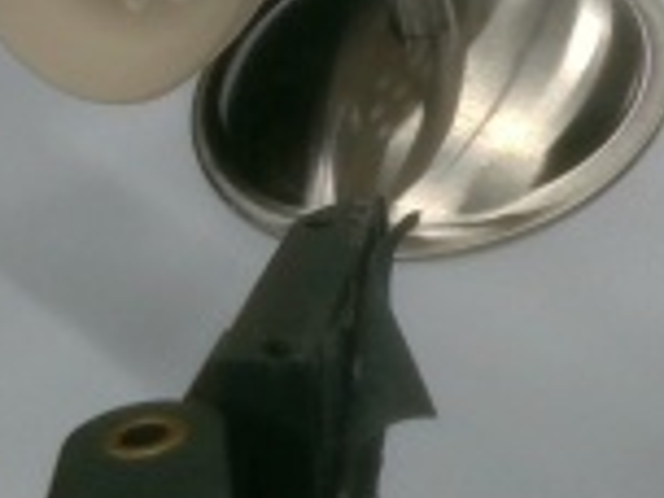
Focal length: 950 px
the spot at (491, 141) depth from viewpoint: 26.5 centimeters
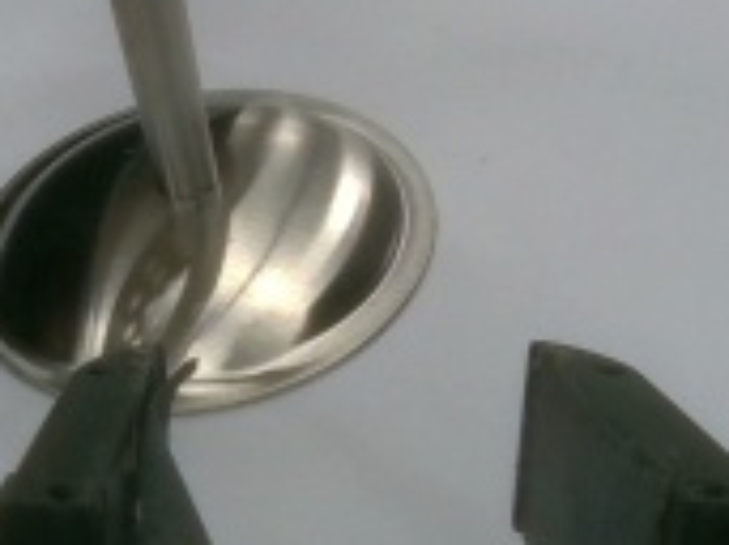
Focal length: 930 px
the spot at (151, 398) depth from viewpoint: 9.3 centimeters
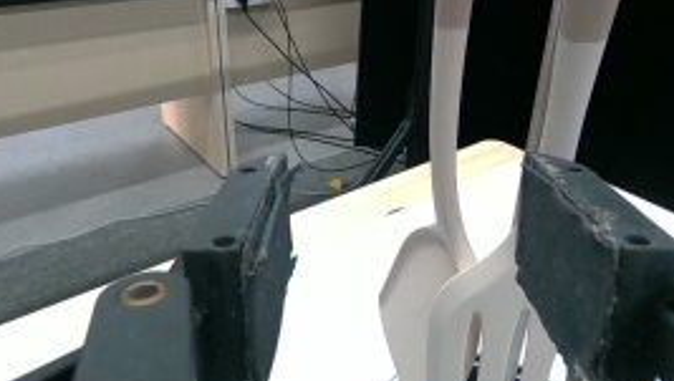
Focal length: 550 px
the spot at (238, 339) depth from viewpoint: 7.7 centimeters
